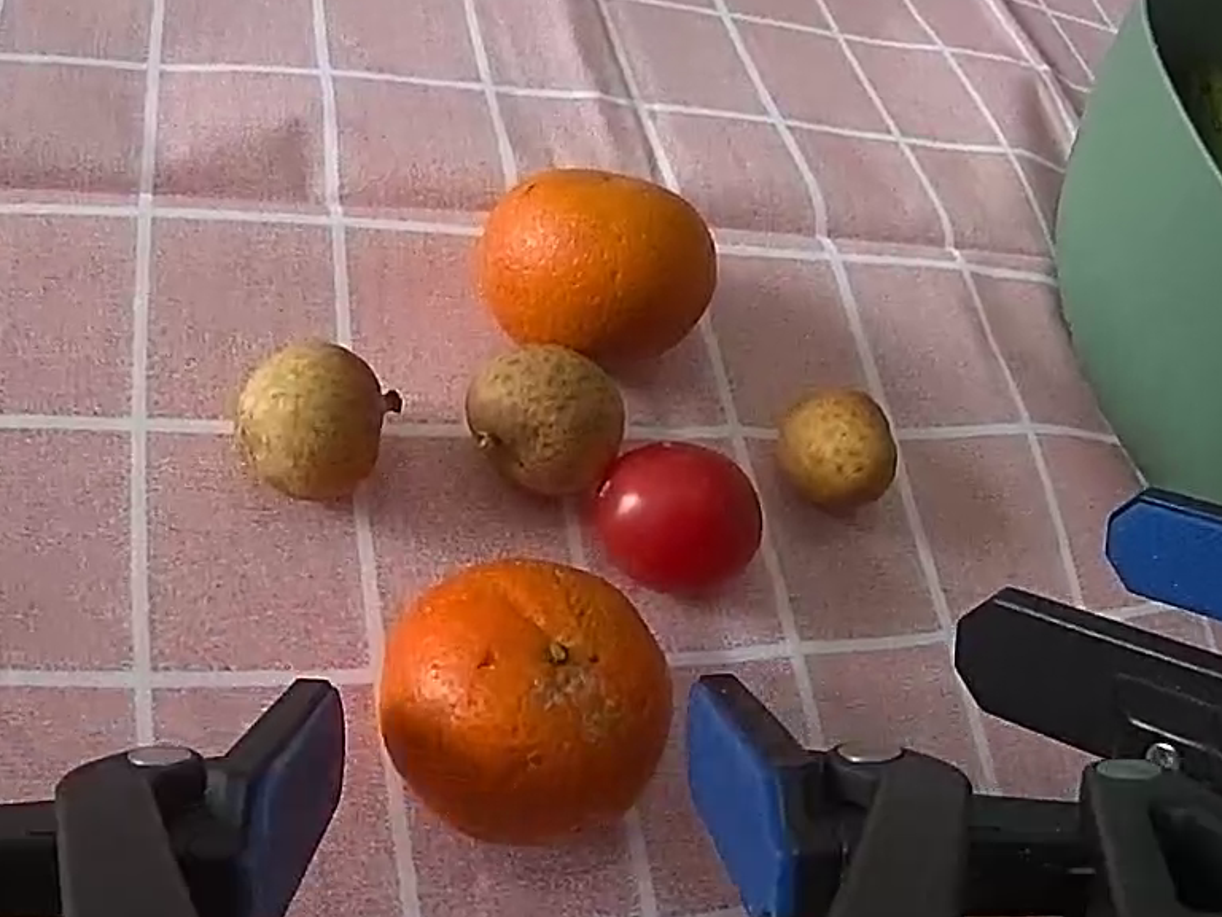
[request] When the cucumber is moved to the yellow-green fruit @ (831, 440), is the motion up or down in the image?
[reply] down
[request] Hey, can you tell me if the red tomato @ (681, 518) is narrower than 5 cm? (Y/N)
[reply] Y
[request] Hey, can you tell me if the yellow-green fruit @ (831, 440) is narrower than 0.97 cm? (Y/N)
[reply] N
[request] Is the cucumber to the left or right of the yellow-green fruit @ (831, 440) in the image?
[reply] right
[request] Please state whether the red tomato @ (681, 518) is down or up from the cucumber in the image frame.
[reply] down
